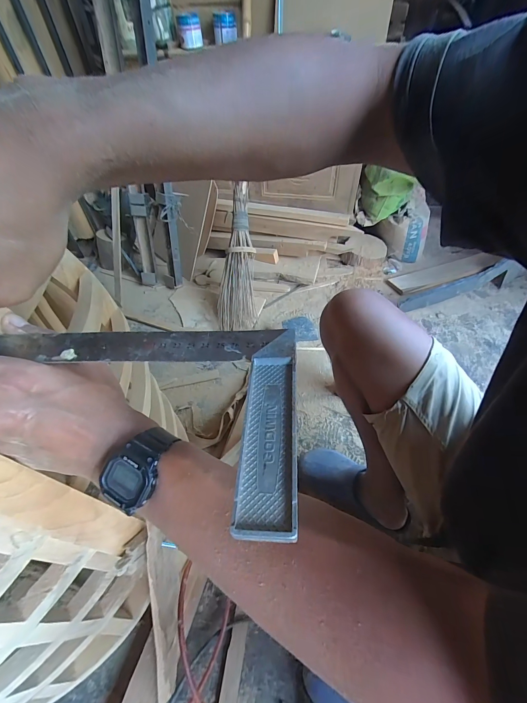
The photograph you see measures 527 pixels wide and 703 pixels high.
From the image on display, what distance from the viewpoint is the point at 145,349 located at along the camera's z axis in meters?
0.197

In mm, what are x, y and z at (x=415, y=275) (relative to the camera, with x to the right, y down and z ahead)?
(610, -301, 1162)

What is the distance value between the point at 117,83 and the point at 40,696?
65.8 cm

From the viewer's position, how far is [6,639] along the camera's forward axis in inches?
10.54

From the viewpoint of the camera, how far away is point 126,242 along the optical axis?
126.0cm

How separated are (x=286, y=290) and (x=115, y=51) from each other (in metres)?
0.869

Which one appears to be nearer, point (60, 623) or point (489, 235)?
point (489, 235)

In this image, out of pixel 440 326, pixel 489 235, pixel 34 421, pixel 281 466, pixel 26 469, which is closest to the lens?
pixel 281 466

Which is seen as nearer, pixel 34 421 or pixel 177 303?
pixel 34 421

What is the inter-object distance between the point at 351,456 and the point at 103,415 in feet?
2.139

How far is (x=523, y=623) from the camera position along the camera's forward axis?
0.422 feet

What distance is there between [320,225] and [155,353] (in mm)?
1018

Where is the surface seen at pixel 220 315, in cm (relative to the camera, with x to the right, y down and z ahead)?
(-15.0, -12.4, 102.0)

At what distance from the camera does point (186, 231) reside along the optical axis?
1.086 meters

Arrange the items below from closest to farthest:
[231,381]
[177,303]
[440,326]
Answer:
[231,381]
[440,326]
[177,303]

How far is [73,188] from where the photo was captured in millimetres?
144

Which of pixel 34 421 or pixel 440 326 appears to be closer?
pixel 34 421

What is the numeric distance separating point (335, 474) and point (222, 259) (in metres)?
0.940

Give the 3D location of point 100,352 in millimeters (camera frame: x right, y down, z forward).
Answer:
(-110, 1, 198)

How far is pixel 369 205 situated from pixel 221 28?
2.372 feet

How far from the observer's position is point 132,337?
8.14 inches

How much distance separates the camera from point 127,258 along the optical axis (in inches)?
46.41

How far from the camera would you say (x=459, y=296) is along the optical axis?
3.397 ft
